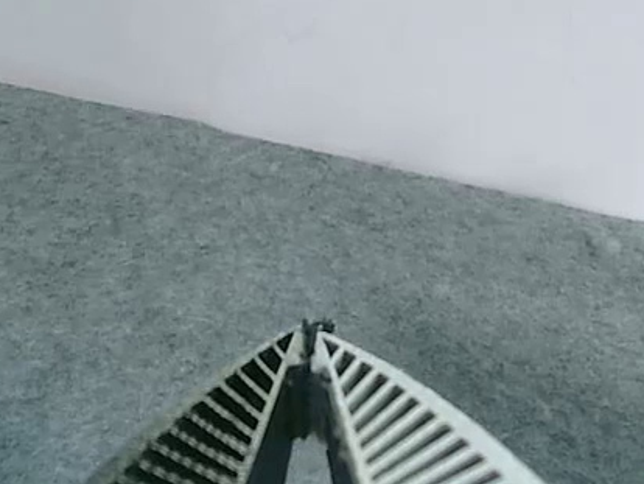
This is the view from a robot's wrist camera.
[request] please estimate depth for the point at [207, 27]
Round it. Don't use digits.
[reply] forty-five centimetres
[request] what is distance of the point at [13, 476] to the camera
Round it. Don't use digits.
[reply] twenty-seven centimetres
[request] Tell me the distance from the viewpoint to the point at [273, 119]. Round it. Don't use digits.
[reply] forty-nine centimetres
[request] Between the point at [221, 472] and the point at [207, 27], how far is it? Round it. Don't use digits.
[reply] forty centimetres
